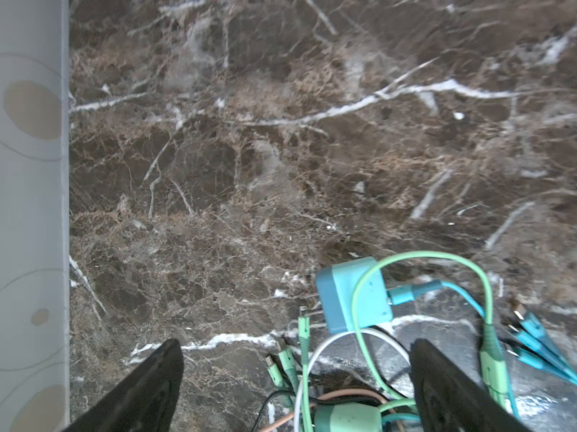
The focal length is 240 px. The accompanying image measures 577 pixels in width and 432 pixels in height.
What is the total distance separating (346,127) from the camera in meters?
0.189

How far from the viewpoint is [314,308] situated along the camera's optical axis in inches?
7.84

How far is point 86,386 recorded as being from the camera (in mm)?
257

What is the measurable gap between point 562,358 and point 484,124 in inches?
6.20

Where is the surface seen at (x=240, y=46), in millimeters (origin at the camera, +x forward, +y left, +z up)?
(209, 41, 136)

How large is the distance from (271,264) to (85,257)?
0.198 meters

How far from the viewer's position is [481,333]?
0.558ft

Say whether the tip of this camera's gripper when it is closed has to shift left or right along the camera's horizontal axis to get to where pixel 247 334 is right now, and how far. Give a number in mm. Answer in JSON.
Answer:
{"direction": "left", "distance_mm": 38}

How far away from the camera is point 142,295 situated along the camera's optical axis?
9.37 inches

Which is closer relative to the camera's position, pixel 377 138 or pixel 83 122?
pixel 377 138

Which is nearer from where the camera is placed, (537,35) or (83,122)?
(537,35)

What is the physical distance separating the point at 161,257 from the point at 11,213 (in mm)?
182

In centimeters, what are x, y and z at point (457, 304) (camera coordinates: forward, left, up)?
(17.4, -12.5, -6.1)

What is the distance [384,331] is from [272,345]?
9.3cm

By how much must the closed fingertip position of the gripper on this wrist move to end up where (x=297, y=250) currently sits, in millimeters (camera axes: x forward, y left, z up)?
(107, -5, 24)

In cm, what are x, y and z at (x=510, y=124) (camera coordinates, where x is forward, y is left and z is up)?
(16.3, -15.4, 5.9)

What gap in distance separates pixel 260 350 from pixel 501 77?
0.268 m

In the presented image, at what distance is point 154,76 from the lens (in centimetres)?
23.0

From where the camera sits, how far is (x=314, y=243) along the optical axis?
198mm

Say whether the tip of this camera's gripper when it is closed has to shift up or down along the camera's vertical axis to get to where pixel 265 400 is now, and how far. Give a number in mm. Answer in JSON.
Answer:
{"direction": "down", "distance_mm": 97}

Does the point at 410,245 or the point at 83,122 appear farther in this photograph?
the point at 83,122

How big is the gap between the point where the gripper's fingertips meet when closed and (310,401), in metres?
0.128

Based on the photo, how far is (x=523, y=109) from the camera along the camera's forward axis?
6.33 inches

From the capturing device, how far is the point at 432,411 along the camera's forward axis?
3.10 inches

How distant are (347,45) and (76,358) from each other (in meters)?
0.381
